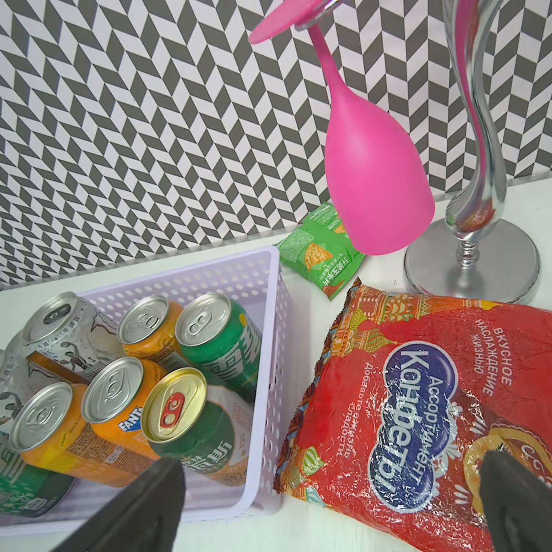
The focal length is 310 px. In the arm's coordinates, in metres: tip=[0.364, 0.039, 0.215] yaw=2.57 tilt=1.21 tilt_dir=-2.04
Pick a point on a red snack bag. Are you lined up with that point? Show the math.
Red snack bag: pixel (445, 406)
Spot straight below the gripper: (382, 540)
Offset right in the picture ~ 0.065 m
Offset up in the picture ~ 0.075 m
Picture right, in the arm's axes = (cos(yaw), sin(yaw)) = (cos(2.57), sin(2.57)) = (-0.841, 0.541)
Picture up, in the arm's axes = (-sin(yaw), cos(yaw)) = (-0.541, -0.841)
Move = offset right * picture right + offset up * picture up = 0.065 * (-0.841, 0.541) + 0.075 * (-0.541, -0.841) = (-0.095, -0.028) m
Goal = tip + move = (0.364, 0.039) + (-0.095, -0.028) = (0.269, 0.011) m
Distance to move = sqrt((-0.095)**2 + (-0.028)**2) = 0.099 m
Lined up (within 0.02 m)? 0.099 >= 0.02, so no
